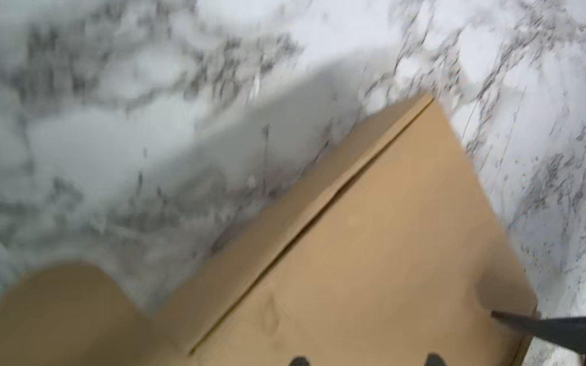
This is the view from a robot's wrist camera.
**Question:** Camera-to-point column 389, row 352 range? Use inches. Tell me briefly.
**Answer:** Somewhere near 6.2in.

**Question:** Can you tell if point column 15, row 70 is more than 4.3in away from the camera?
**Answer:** yes

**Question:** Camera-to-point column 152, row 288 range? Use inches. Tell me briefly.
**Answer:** 6.7in from the camera.

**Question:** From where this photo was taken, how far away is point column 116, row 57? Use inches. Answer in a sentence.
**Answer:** Its depth is about 6.6in.

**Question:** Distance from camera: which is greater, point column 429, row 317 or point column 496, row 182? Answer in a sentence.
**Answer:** It would be point column 496, row 182.

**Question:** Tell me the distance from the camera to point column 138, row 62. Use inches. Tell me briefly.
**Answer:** 6.8in from the camera.

